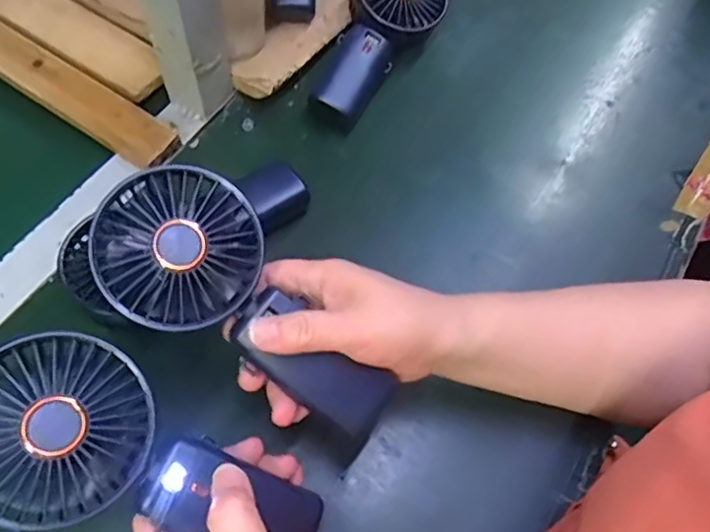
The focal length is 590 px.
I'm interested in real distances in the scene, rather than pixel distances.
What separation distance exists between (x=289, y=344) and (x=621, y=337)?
20.2 cm

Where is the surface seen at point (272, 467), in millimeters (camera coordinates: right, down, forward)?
(-45, 109, 321)

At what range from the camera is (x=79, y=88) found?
50.7cm

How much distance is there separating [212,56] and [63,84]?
0.456 feet

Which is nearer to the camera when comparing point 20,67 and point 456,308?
point 456,308

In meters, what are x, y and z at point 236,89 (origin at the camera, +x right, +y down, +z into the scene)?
(-0.104, -0.155, 0.521)

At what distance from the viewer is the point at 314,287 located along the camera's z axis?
0.334 metres

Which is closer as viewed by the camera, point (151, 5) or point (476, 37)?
point (151, 5)

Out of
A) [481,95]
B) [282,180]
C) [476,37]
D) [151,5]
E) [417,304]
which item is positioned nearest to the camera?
[417,304]

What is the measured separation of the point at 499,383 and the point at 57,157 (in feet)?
1.581

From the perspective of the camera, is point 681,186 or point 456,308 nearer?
point 456,308

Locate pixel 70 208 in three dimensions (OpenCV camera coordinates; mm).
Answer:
(-224, -45, 467)

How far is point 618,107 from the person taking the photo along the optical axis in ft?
1.797

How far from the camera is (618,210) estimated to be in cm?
48.9

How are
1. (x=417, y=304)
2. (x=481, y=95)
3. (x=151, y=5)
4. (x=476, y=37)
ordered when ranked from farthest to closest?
(x=476, y=37) → (x=481, y=95) → (x=151, y=5) → (x=417, y=304)

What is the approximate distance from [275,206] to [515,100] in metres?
0.238

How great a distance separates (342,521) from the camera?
1.222ft

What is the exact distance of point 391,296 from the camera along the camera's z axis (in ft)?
1.052

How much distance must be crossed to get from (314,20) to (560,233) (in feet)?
0.977

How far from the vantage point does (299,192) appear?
0.458 meters

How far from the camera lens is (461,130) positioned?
1.689 ft

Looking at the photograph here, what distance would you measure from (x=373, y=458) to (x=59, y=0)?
1.671 feet

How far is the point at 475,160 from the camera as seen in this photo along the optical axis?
0.508 metres
